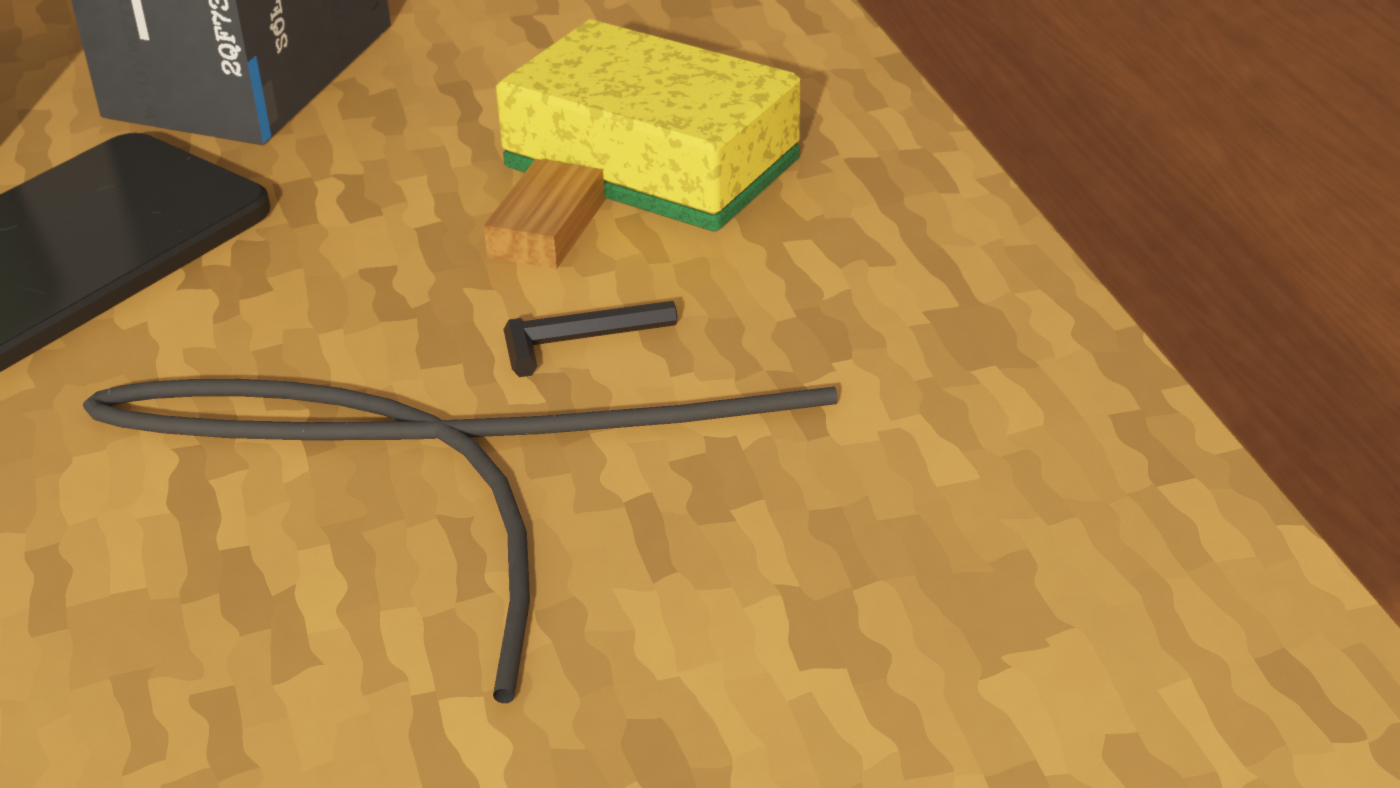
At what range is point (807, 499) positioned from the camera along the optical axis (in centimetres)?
48.5

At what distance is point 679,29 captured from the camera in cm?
70.4

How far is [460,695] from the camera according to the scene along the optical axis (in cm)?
43.2

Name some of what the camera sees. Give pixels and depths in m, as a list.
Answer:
- block (544, 213): 0.578 m
- hex key (580, 329): 0.541 m

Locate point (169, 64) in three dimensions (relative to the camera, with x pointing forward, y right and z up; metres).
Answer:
(0.632, -0.183, 0.113)

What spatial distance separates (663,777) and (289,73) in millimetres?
337

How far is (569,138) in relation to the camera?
0.600m

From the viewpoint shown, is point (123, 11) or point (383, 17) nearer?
point (123, 11)

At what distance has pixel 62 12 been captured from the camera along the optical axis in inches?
28.68

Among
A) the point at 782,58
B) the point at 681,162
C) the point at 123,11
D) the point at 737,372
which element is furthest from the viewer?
the point at 782,58

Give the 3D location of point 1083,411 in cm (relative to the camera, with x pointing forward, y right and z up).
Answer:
(51.2, 10.7, -0.5)

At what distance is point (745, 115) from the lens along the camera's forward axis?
584 millimetres

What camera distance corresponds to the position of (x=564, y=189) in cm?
59.0

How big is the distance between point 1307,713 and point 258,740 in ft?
0.792

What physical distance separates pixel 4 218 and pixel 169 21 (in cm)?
8.8

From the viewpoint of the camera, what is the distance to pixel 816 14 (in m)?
0.712

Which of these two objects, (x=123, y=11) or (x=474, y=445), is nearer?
(x=474, y=445)

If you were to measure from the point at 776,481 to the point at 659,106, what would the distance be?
15.6 centimetres
